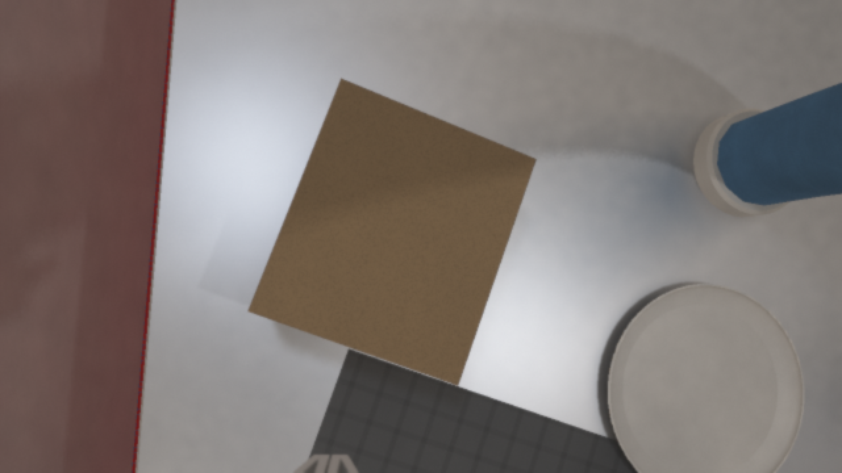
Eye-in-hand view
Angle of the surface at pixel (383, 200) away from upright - 90°
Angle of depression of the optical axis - 80°
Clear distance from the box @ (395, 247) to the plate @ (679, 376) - 5.3 inches
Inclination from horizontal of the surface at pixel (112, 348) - 90°
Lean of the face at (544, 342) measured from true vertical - 90°
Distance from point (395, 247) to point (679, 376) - 11.0 inches
